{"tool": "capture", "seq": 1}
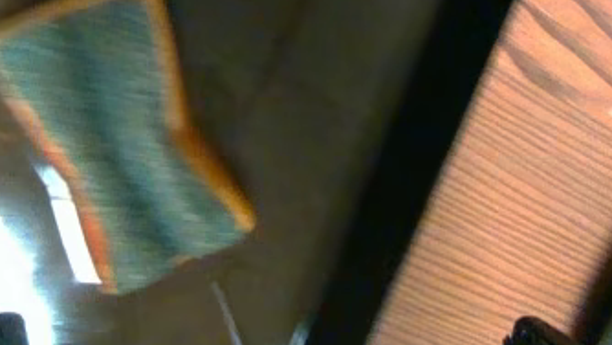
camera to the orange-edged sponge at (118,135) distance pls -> 17.8 centimeters.
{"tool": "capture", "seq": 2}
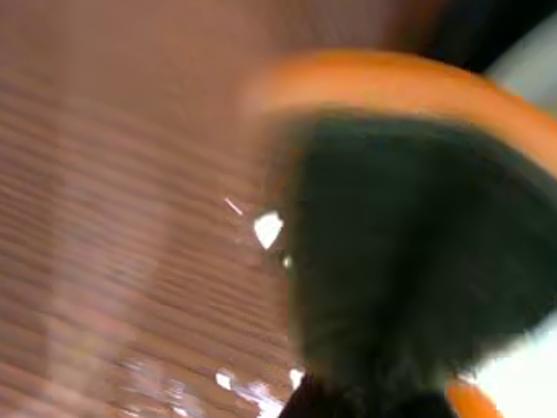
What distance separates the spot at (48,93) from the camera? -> 14.1 centimeters.
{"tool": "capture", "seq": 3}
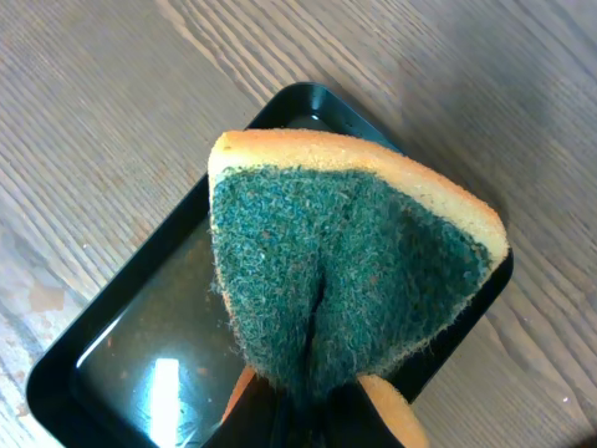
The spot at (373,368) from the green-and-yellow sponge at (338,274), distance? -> 1.9 centimeters.
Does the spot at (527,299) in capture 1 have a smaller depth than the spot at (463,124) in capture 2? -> No.
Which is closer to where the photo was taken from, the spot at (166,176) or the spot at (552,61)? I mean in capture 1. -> The spot at (166,176).
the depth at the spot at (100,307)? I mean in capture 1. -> 22.1 centimeters.
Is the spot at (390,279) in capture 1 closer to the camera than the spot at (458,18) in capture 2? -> No.
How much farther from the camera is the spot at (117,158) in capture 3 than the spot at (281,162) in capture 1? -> 7.8 centimeters.
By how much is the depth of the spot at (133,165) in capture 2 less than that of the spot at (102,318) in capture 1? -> 8.2 centimeters.
